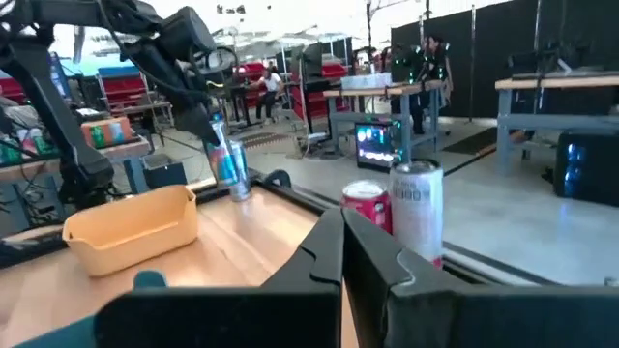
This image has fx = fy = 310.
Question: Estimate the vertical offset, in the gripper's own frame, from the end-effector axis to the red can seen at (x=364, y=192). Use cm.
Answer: The gripper should go 9.9 centimetres down.

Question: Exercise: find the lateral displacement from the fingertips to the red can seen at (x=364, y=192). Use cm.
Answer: 5.4 centimetres right, approximately.

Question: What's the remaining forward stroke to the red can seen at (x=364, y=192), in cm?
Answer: Approx. 25.1 centimetres.

